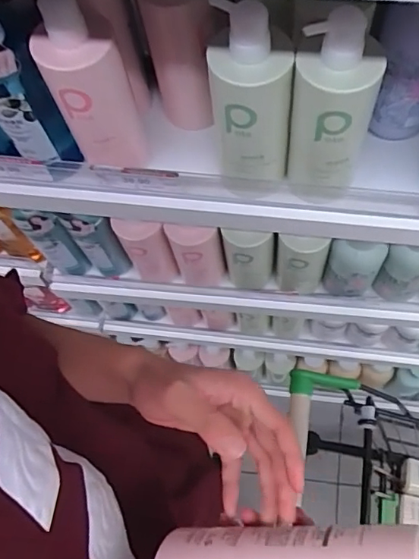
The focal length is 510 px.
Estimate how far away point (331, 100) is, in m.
0.471
